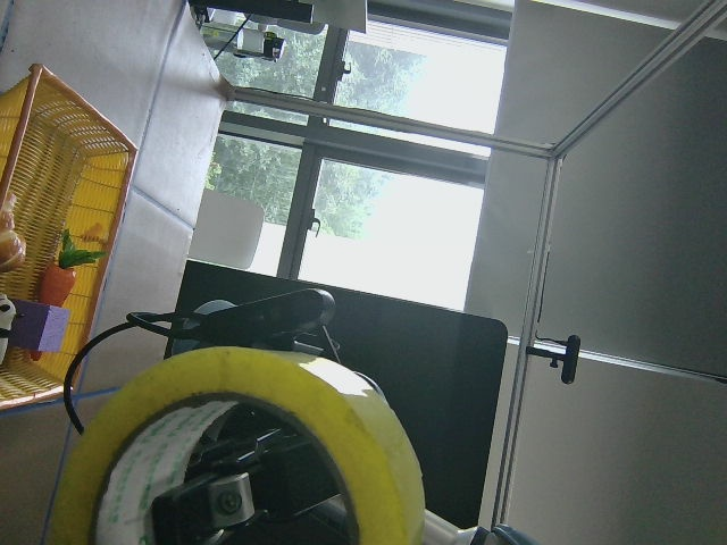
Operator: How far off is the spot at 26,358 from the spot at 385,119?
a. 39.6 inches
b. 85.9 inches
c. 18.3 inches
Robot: a
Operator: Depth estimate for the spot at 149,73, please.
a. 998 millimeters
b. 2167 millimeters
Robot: a
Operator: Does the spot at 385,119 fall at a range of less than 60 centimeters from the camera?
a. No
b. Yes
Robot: a
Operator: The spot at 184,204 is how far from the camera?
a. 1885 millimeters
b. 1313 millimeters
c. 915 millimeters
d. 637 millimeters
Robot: b
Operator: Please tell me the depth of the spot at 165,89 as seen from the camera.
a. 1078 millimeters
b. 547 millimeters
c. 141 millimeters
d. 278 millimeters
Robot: a
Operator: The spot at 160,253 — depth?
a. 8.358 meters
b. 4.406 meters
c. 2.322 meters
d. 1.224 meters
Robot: d
